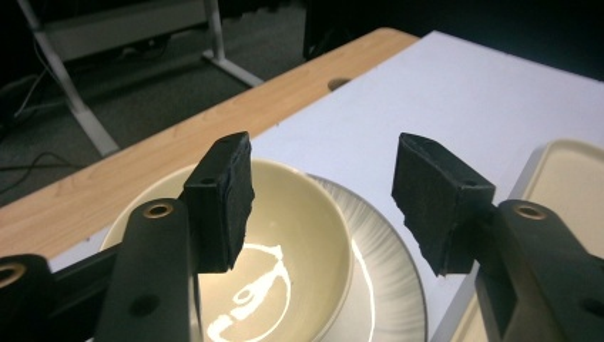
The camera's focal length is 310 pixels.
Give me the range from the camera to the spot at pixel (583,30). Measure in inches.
I'd estimate 24.0 in.

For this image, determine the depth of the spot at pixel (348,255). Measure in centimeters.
About 15.1 cm from the camera.

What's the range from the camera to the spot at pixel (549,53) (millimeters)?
Somewhere near 665 mm.

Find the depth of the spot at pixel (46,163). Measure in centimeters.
Approximately 119.6 cm.

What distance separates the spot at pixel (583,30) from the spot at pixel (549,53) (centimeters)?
It comes to 6.4 cm.

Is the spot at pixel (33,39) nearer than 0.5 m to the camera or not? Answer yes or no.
No

